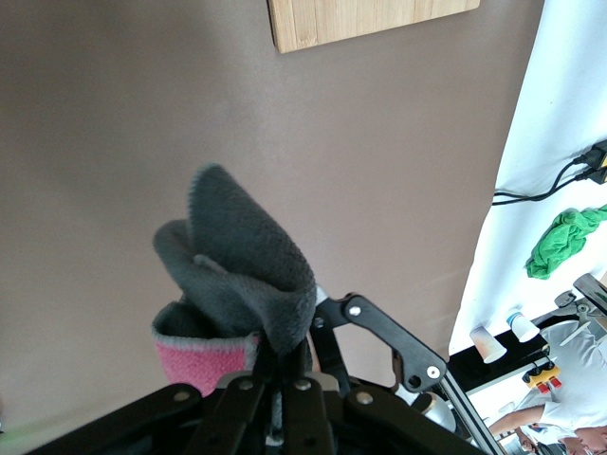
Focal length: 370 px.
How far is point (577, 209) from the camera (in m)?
0.828
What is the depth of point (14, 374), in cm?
53.6
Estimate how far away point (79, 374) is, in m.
0.586
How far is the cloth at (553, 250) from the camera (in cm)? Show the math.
Physical size: about 20.2 cm
Endpoints: (533, 277), (587, 209)
Size in the image = sqrt((587 - 533)^2 + (277 - 209)^2) = 87 px
Depth = focal length * physical size / size in the image = 370 * 20.2 / 87 = 85.9 cm
